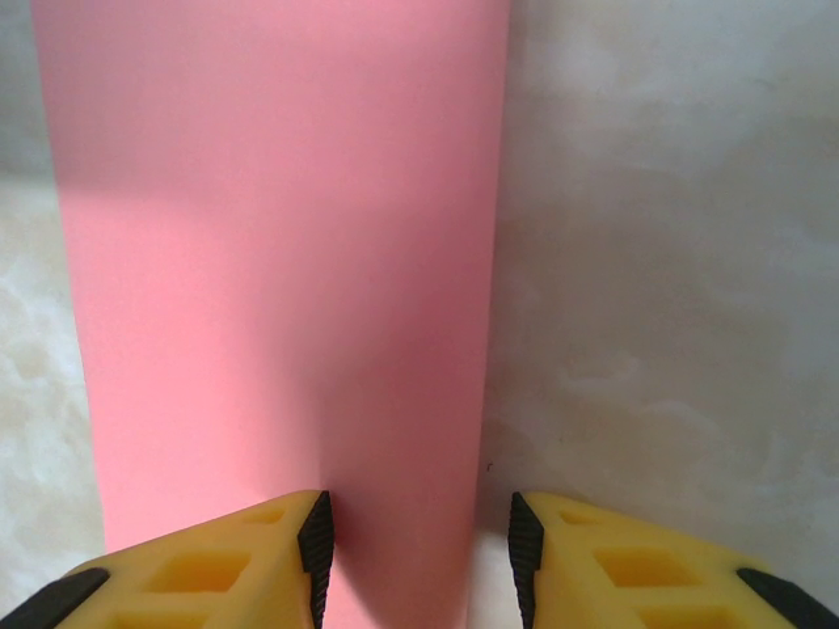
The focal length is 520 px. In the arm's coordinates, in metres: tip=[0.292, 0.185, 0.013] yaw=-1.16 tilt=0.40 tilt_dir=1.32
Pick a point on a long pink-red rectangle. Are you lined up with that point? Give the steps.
Long pink-red rectangle: at (275, 249)
Where the gripper would land: (428, 506)
Error right in the picture ≈ -0.028 m
Error up in the picture ≈ 0.047 m
Picture right, in the arm's axes = (cos(yaw), sin(yaw)) = (cos(-1.16), sin(-1.16)) = (0.399, -0.917)
Picture up, in the arm's axes = (-sin(yaw), cos(yaw)) = (0.917, 0.399)
Move = error right × picture right + error up × picture up = -0.028 × (0.399, -0.917) + 0.047 × (0.917, 0.399) = (0.032, 0.044) m
New position = tip + move = (0.292, 0.185) + (0.032, 0.044) = (0.324, 0.229) m
Distance to move = √(0.032² + 0.044²) = 0.054 m
Lined up (within 0.02 m)? 0.054 ≥ 0.02, so no
